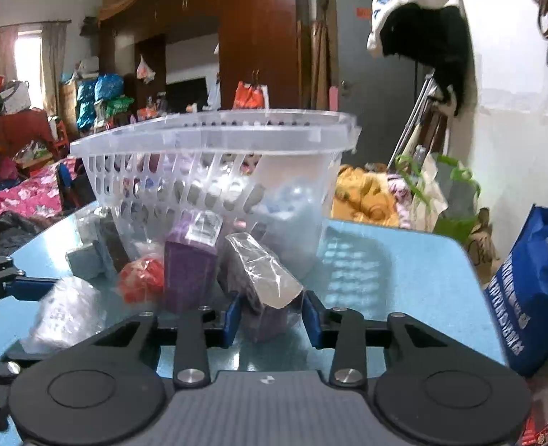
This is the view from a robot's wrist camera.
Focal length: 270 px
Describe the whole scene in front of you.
A black gripper reaches in from the bottom of the view over a light blue tabletop, where a dark wrapped packet sits near its fingers. Behind the packet are a large white basket with slotted sides, a purple box and a few other small items. The background is a cluttered room with bags, clothes and other belongings around the walls.
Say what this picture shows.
A black gripper is close to a dark wrapped packet on a light blue table, in front of a white plastic basket in a cluttered room.
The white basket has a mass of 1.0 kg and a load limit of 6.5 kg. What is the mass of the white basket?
1.0 kg
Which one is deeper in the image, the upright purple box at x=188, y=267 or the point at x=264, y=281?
the upright purple box
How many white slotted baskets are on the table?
One
